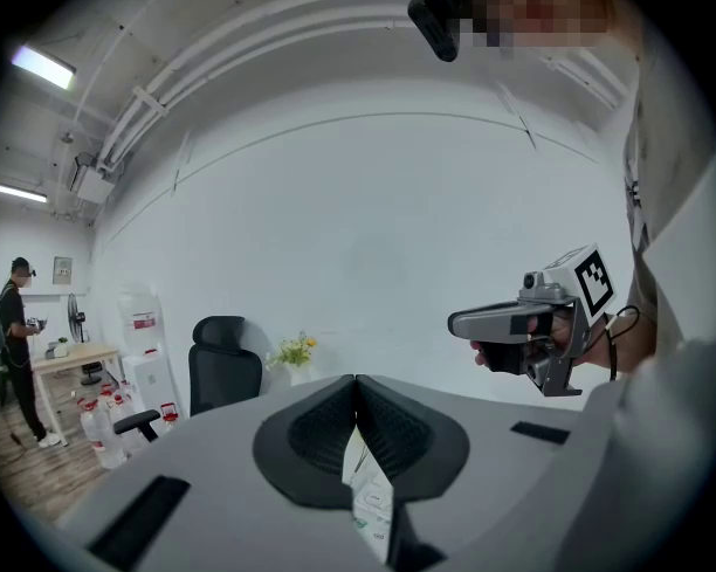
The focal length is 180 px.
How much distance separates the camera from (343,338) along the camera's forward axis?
2.341 ft

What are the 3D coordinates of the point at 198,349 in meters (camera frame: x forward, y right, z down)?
(0.704, -0.834, 0.327)

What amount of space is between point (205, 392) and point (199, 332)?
30.2 cm

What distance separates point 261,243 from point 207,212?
50.6 cm

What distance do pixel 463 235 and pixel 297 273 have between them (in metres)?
0.725

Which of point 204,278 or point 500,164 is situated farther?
point 204,278

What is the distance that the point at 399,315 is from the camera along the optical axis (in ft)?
2.254

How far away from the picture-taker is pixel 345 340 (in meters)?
0.712

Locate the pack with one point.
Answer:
[371, 505]

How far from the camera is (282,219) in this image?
2.490 ft

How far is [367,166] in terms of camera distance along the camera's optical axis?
2.342 ft

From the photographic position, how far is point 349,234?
71.8cm

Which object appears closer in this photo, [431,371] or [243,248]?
[431,371]

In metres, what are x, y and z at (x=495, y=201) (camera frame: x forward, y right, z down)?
(0.643, 0.625, -0.387)

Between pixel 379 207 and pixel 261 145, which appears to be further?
pixel 261 145

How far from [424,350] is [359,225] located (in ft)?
1.904

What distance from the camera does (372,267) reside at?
2.311 feet

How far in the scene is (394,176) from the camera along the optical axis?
2.294ft
